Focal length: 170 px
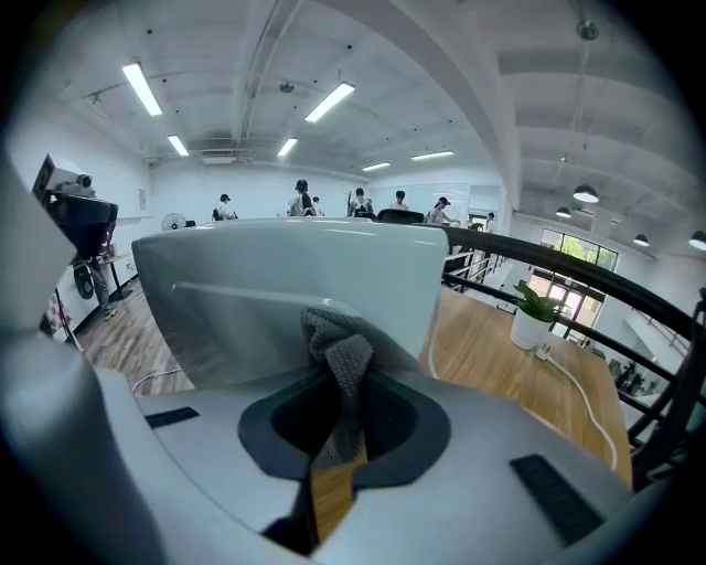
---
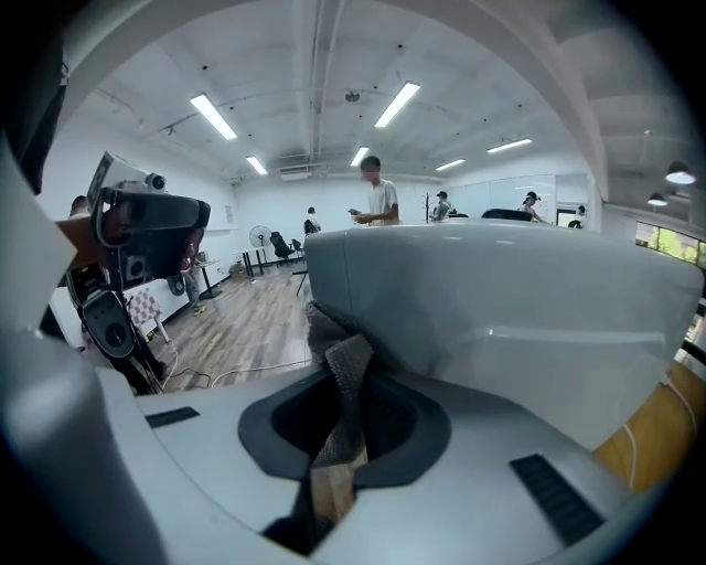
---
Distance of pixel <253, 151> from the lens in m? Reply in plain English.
3.41 meters or so.
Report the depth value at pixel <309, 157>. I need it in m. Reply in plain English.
About 4.38 meters from the camera.
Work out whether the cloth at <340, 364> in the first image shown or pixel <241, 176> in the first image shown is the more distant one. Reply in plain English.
Farther: pixel <241, 176> in the first image shown
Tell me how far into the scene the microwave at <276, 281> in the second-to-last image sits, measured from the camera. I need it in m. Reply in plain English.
Approximately 0.10 meters.
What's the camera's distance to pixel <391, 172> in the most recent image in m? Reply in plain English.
Estimated at 4.93 meters.
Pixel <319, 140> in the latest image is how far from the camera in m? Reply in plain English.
Approximately 3.60 meters.
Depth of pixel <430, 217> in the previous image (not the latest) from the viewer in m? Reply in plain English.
Pixel <430, 217> in the previous image (not the latest) sits about 3.20 meters away.
